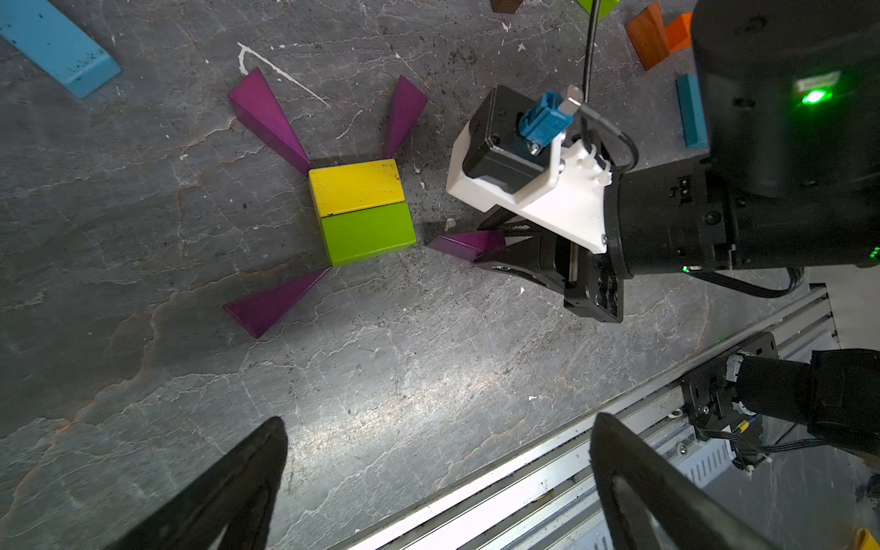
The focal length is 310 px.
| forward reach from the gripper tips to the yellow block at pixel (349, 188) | 14.3 centimeters |
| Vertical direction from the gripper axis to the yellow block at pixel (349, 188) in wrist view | up |
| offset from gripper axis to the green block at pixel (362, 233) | left 5.2 centimeters / up 1.1 centimeters |
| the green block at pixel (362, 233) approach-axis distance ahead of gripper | 13.0 centimeters |
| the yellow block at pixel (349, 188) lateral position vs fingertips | left 6.0 centimeters |
